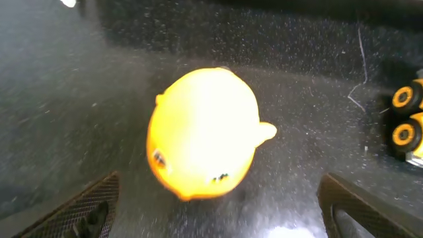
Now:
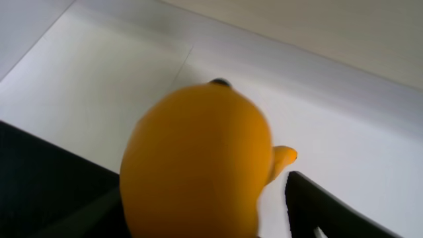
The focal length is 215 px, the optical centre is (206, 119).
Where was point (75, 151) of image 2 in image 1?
out of view
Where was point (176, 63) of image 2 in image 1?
out of view
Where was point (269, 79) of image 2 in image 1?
out of view
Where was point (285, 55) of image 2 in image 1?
out of view
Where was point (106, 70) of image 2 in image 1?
out of view
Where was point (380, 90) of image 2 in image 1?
out of view
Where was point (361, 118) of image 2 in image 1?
out of view
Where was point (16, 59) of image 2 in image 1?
out of view
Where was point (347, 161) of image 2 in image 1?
out of view
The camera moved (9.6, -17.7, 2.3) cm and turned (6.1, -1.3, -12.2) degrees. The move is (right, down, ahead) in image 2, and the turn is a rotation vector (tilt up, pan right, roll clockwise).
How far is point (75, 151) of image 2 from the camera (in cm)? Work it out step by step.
Same point in image 1: out of view, so can't triangulate
Depth by eye ~ 19.2 cm
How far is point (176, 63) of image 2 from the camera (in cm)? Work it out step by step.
Same point in image 1: out of view, so can't triangulate
Depth by eye ~ 23.2 cm
